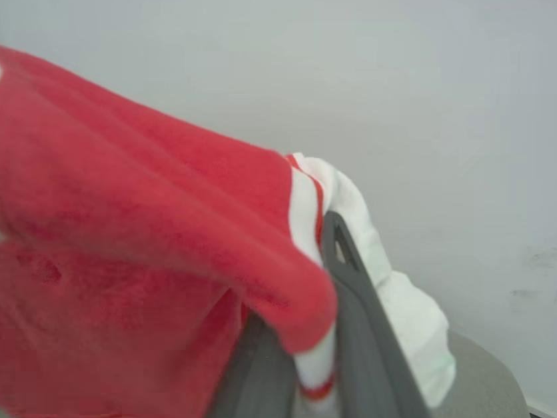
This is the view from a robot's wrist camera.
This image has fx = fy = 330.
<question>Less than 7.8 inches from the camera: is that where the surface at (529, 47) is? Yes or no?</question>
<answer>no</answer>
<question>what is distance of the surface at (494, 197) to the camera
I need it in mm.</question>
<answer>528 millimetres</answer>
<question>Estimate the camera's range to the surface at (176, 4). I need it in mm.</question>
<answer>596 millimetres</answer>
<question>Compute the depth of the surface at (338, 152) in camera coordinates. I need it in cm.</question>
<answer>60.8 centimetres</answer>
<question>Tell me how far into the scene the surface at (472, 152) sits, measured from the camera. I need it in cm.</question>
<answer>50.8 centimetres</answer>
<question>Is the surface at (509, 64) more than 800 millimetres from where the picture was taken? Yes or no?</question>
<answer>no</answer>
